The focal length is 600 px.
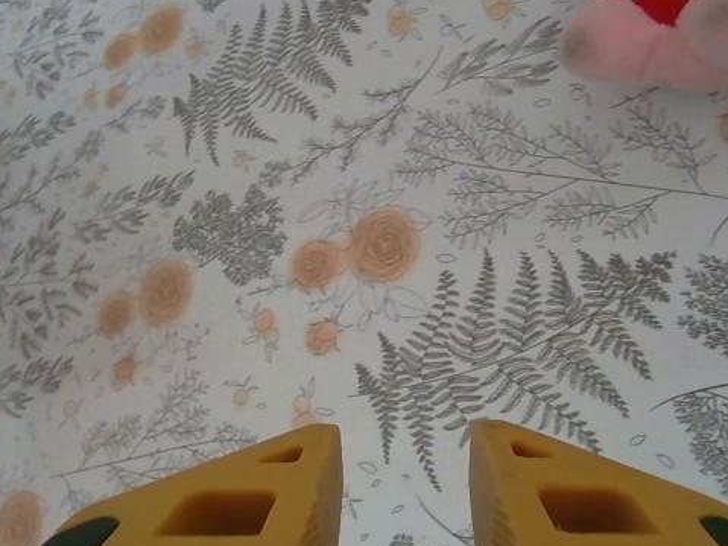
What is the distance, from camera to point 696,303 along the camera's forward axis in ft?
0.778

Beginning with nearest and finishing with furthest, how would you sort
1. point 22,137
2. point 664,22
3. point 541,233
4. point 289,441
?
1. point 289,441
2. point 664,22
3. point 541,233
4. point 22,137

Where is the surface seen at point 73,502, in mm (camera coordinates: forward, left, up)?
(373, 171, -136)

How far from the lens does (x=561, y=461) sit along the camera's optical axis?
0.078m

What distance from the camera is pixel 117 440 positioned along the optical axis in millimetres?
368

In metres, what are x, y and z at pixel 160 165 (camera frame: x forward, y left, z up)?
(0.399, 0.134, 0.071)

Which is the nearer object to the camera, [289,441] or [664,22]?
[289,441]

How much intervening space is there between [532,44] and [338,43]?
0.118m

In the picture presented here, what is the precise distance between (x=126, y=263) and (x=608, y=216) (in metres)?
0.294

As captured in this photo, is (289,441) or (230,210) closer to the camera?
(289,441)

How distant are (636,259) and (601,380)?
5.4 cm

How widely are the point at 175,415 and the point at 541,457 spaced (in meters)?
0.305

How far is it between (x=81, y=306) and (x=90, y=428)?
0.079 metres

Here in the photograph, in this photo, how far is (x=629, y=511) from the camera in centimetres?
6.9

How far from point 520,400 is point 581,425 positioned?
0.027 m

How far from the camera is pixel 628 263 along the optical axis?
25.3cm

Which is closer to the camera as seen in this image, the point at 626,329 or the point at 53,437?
the point at 626,329

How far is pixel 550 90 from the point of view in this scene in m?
0.284

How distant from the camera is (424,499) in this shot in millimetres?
275

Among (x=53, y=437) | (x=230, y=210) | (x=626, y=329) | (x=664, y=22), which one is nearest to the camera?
(x=664, y=22)

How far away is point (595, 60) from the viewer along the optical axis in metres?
0.229

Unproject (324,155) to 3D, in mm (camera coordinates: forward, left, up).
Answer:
(339, 22, 67)

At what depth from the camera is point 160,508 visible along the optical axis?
0.230ft
